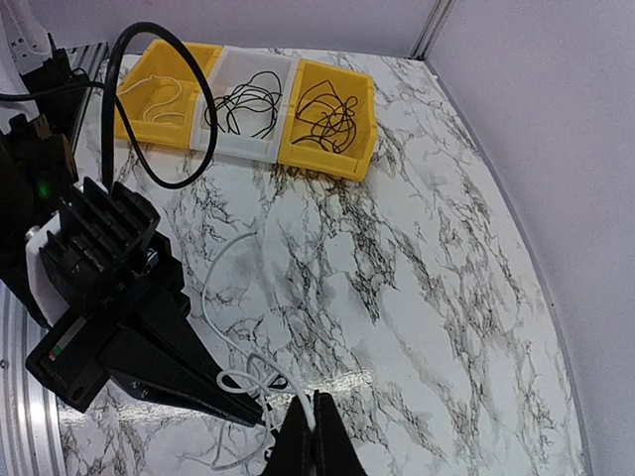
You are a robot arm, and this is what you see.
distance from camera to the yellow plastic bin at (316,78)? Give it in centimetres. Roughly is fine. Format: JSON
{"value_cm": 50}
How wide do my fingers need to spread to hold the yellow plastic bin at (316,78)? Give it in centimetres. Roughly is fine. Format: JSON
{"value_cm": 12}
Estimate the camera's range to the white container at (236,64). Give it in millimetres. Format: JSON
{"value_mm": 484}
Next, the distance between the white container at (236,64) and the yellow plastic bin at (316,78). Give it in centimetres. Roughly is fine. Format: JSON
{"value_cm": 13}
